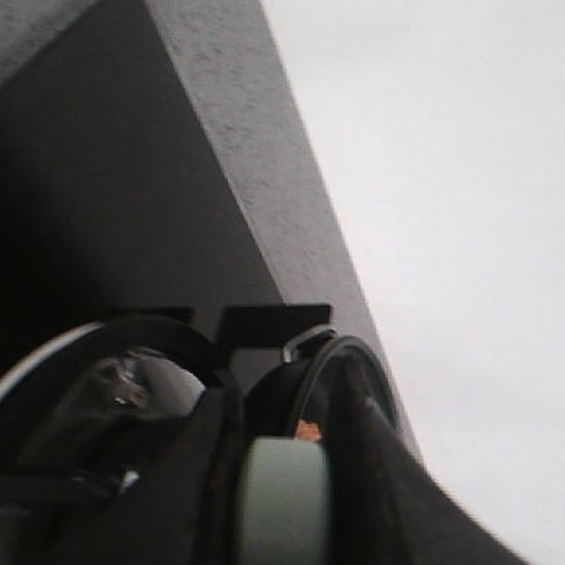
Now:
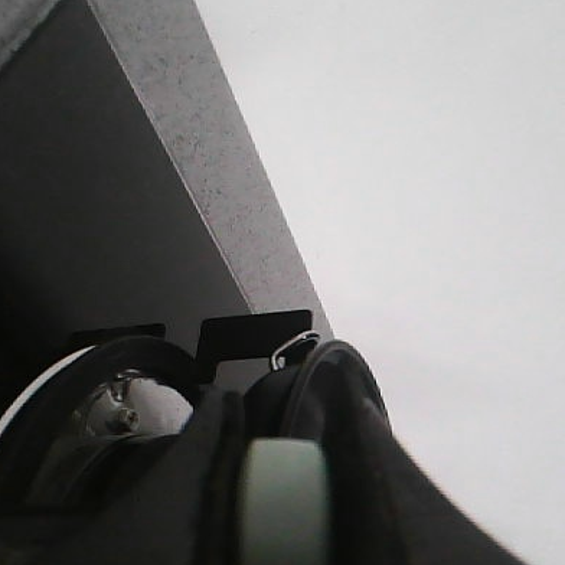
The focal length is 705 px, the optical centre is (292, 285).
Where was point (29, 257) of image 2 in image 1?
[53, 230]
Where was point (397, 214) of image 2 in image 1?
[448, 221]
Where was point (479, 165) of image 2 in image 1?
[536, 178]
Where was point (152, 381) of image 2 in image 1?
[164, 360]
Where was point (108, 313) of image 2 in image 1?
[131, 292]
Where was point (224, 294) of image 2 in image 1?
[258, 285]
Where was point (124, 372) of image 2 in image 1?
[136, 350]
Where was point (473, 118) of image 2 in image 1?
[533, 130]
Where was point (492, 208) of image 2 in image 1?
[548, 224]
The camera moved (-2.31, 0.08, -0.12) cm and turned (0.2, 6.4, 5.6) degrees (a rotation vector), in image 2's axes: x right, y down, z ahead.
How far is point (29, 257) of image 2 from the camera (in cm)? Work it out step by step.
Match in image 1: (53, 230)
Lens distortion: small
Corrected for the turn = (53, 230) rotated by (-0.2, -6.4, -5.6) degrees = (-43, 259)
Parallax in x = -43 - 29 = -72 px
Pixels from centre = -43 - 292 = -335 px
Depth = (focal length * move right - pixels from centre * move ahead) / parallax = (705 * (-2.31) - (-335) * (-0.12)) / (-72) = (-1628.55 - 40.2) / (-72) = -1668.75 / (-72) = 23.2 cm
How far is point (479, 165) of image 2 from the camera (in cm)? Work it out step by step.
Match in image 1: (536, 178)
Lens distortion: small
Corrected for the turn = (536, 178) rotated by (-0.2, -6.4, -5.6) degrees = (440, 165)
Parallax in x = 440 - 479 = -39 px
Pixels from centre = 440 - 292 = 148 px
Depth = (focal length * move right - pixels from centre * move ahead) / parallax = (705 * (-2.31) - 148 * (-0.12)) / (-39) = (-1628.55 - (-17.76)) / (-39) = -1610.79 / (-39) = 41.3 cm
